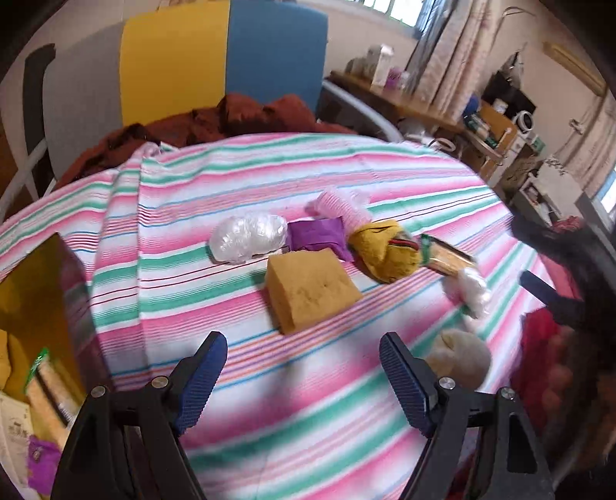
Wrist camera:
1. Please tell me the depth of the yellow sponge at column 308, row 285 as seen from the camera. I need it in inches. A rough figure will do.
The yellow sponge at column 308, row 285 sits about 7 inches away.
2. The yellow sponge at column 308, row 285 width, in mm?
Around 69 millimetres across.
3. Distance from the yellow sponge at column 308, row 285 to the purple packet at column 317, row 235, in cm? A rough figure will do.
~6 centimetres
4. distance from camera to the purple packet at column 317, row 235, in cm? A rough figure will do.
It's roughly 22 centimetres from the lens.
